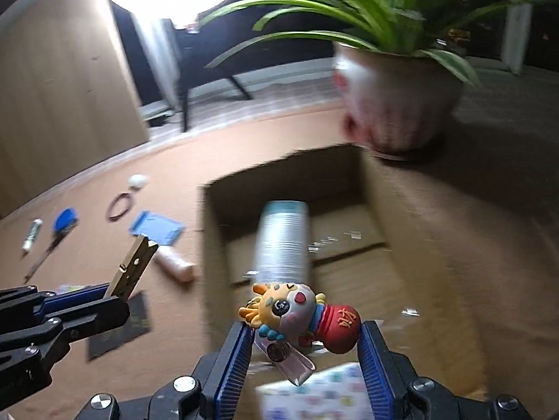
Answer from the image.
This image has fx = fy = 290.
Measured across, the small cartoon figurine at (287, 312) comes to 24 millimetres.
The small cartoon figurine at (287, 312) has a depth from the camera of 110 millimetres.
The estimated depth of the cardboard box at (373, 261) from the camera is 270 millimetres.
